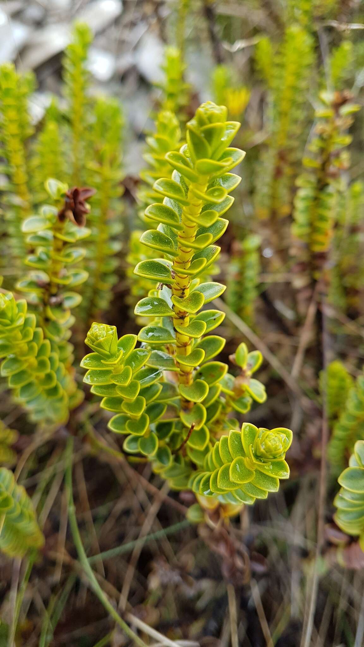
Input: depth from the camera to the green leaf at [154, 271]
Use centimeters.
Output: 14.9
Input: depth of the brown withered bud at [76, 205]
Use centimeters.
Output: 19.8
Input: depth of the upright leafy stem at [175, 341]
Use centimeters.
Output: 15.5
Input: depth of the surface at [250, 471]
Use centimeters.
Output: 15.0
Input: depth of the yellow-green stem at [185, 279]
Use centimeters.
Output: 14.5
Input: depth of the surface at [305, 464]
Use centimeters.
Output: 26.6
